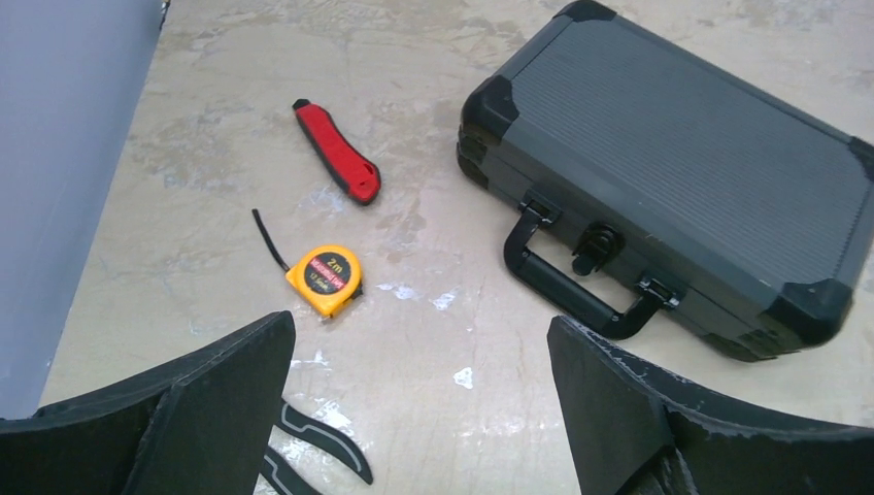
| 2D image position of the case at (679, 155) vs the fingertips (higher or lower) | higher |
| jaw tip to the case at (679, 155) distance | 31.6 cm |
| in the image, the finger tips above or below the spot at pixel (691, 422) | above |
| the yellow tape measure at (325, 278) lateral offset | left: 9.4 cm |
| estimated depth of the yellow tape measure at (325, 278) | 38.4 cm |
